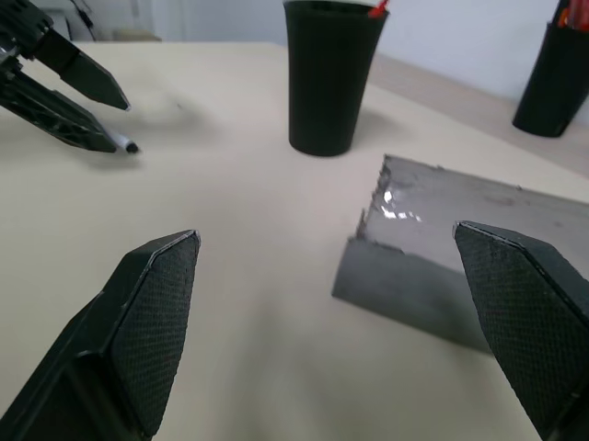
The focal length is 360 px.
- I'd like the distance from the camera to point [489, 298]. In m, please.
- 0.084 m.
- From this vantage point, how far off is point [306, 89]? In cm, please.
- 28.7 cm.
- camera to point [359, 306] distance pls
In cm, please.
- 18.3 cm.
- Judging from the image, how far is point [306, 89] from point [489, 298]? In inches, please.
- 9.4 in.
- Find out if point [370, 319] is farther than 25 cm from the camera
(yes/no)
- No.
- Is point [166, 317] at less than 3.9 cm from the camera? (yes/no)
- No.
